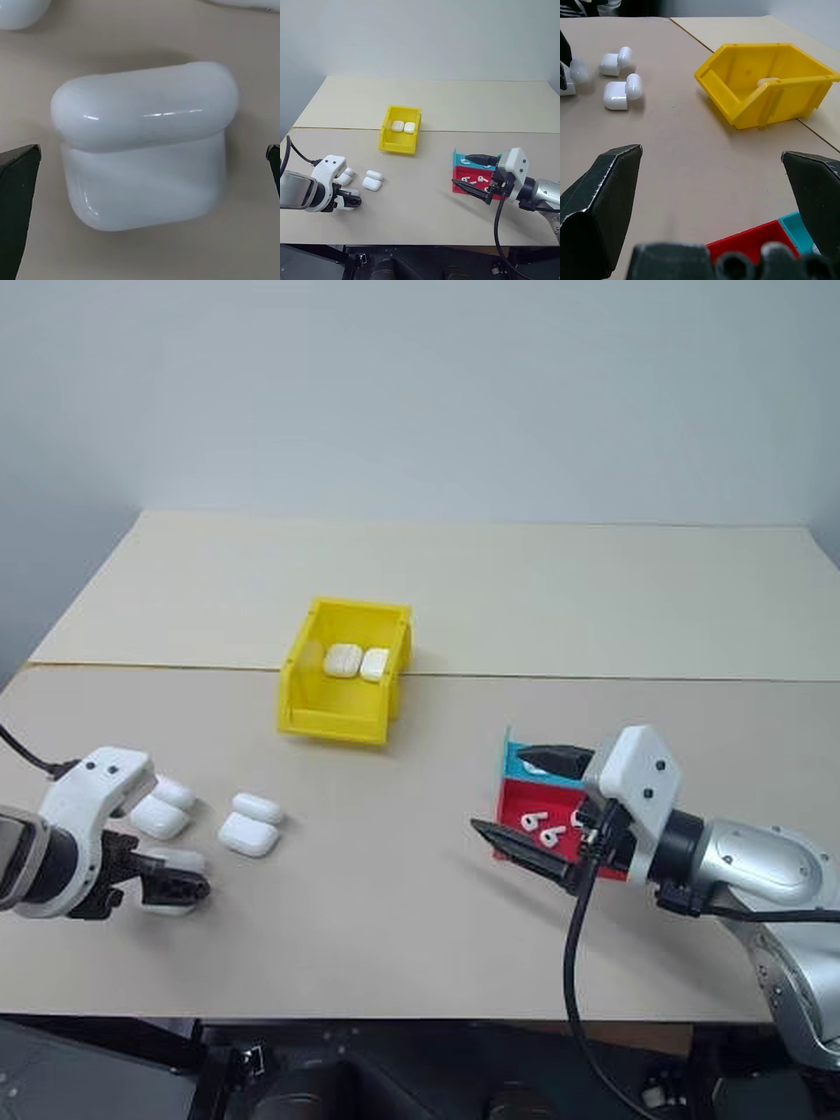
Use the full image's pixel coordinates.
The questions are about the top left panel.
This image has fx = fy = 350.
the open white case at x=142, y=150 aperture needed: 0.048 m
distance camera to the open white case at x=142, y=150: 0.100 m
